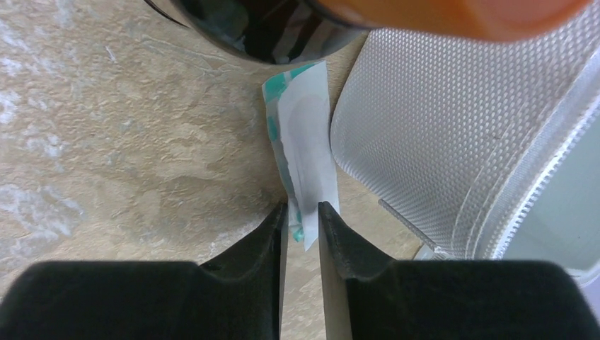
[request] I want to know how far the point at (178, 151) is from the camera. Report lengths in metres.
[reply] I'd say 0.113 m.
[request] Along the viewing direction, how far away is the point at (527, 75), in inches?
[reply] Its depth is about 3.0 in.
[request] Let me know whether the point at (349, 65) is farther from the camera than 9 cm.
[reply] Yes.
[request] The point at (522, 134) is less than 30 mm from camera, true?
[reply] No.
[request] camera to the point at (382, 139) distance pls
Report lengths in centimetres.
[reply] I'd estimate 11.3 cm.
